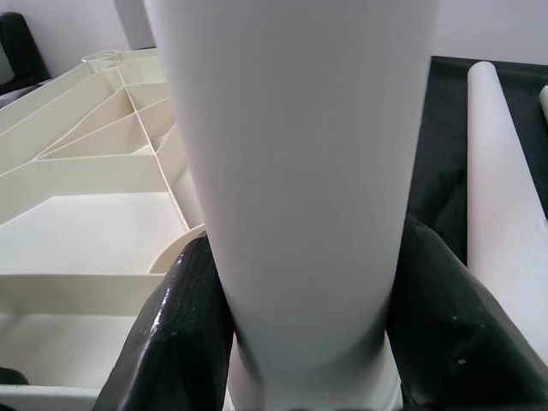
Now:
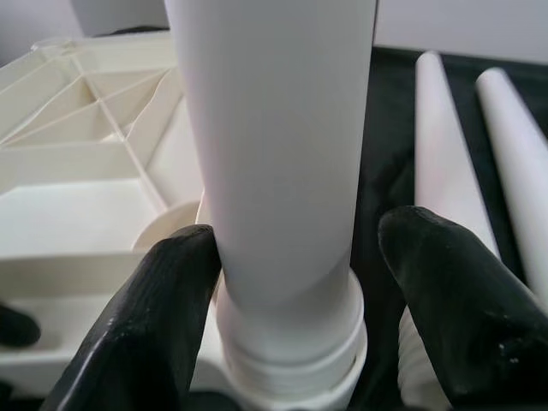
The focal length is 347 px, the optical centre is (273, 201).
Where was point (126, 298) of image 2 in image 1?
on the gripper
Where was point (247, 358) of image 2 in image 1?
out of view
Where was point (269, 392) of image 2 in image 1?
out of view
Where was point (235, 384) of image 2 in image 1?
out of view
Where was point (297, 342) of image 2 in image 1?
out of view
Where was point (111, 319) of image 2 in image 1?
on the gripper
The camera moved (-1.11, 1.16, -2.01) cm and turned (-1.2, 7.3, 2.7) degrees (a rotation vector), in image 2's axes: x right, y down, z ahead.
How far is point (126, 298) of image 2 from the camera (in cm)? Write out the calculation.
Same point in image 1: it moves with the camera, so can't triangulate
Depth by eye ≈ 6.2 cm
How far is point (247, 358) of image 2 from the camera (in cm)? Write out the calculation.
Same point in image 1: out of view, so can't triangulate
Depth by eye ≈ 10.0 cm
